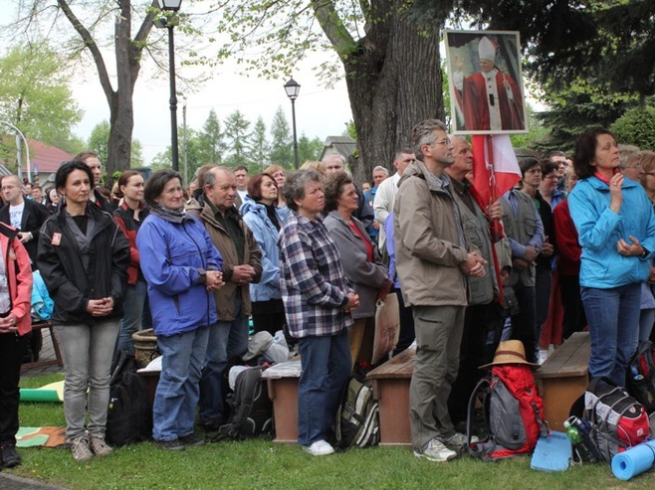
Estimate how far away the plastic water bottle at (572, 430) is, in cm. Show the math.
Endpoints: (570, 417), (577, 443)
Actual size ≈ 18.2 cm
Size in the image = √((577 - 570)² + (443 - 417)²) = 27 px
Focal length ≈ 820 px
Distance from the camera = focal length × actual size / size in the image = 820 × 18.2 / 27 = 552.7 cm
